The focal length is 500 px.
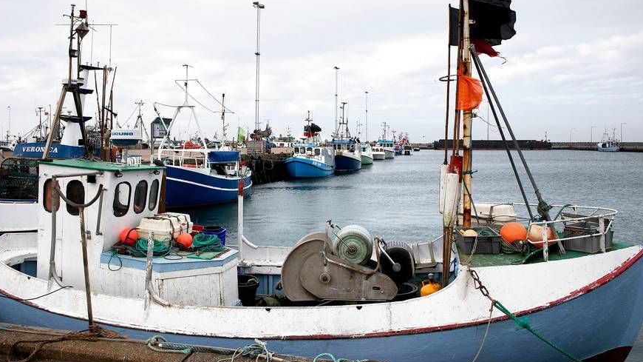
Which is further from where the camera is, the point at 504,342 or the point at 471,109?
the point at 471,109

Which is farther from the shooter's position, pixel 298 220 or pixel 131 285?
pixel 298 220

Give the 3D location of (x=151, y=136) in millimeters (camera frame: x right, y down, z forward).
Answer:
(-9307, -2432, 27147)

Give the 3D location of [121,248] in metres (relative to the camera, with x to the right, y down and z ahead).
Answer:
(-2.69, 0.91, 6.68)

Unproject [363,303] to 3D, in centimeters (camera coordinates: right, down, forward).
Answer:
(53, 154, 632)

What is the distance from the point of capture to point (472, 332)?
5.54 m

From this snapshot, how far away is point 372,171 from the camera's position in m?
66.6

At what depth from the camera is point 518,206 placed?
90.4ft

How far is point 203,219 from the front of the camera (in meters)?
24.2

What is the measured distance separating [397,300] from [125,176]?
402 cm

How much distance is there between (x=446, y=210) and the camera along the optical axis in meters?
5.85

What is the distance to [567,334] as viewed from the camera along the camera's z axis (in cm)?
571

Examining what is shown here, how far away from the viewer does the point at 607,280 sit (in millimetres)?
5593

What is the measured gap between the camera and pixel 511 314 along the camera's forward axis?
5.35 m

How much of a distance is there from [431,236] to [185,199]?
13457 millimetres

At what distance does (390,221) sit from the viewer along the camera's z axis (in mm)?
24041

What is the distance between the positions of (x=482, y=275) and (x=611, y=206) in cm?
2601

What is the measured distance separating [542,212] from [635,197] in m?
30.2

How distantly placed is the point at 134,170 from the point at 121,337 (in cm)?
276

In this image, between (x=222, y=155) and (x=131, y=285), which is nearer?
(x=131, y=285)

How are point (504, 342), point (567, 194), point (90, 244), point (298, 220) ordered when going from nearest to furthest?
point (504, 342) < point (90, 244) < point (298, 220) < point (567, 194)

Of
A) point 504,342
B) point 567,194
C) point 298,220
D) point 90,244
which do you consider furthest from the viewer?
point 567,194

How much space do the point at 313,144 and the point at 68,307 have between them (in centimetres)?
5152
